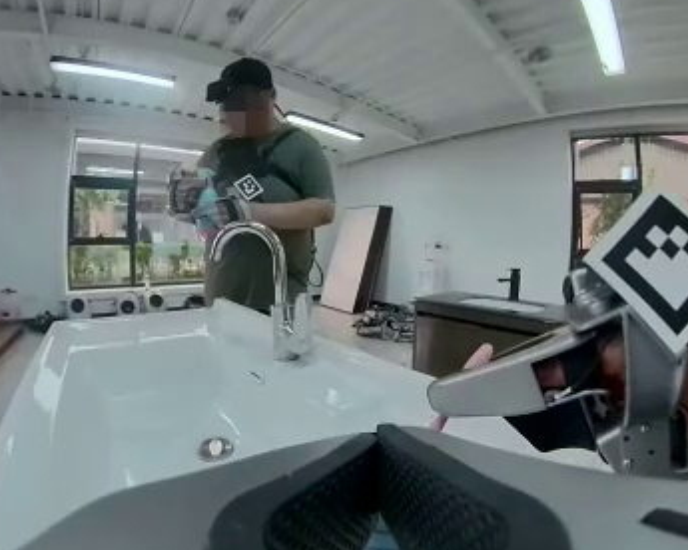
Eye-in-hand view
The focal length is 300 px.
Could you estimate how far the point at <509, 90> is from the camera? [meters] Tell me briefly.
About 2.71 meters from the camera.

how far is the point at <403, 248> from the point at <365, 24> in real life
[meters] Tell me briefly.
Estimated: 3.13 meters.

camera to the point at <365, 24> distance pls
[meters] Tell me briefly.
That's 2.05 meters.

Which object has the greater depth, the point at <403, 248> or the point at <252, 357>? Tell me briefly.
I'd go with the point at <403, 248>.

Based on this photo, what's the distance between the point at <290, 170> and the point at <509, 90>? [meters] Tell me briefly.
About 3.07 meters apart.

